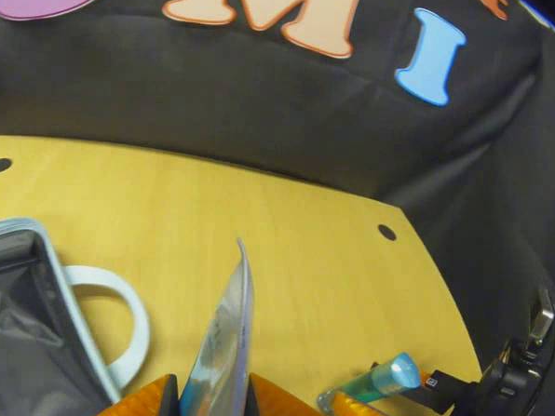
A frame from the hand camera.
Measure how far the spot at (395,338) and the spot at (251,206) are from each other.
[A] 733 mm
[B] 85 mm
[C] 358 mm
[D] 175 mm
C

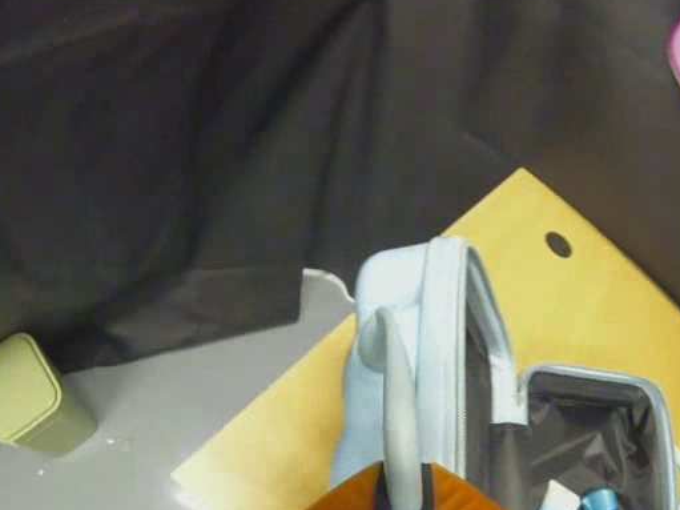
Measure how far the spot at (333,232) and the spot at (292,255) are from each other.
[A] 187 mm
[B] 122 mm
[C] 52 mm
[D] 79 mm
B

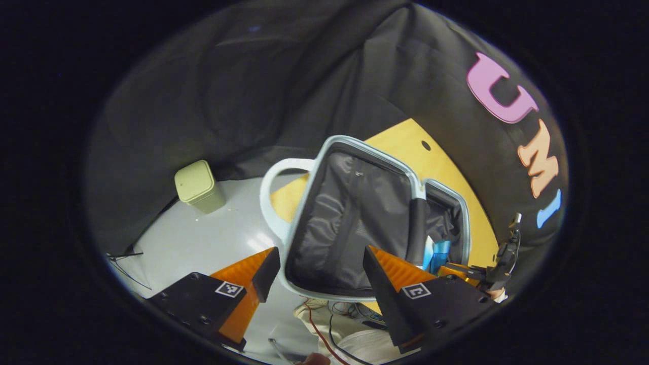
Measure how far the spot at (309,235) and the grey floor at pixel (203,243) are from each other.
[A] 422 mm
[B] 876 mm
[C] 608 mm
B

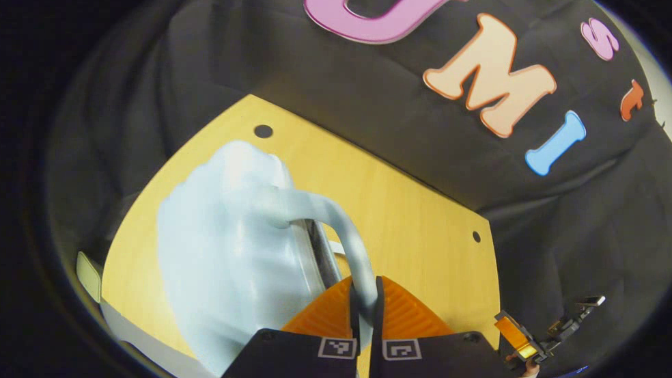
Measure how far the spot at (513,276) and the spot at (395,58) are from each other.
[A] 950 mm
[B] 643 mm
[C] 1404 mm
A

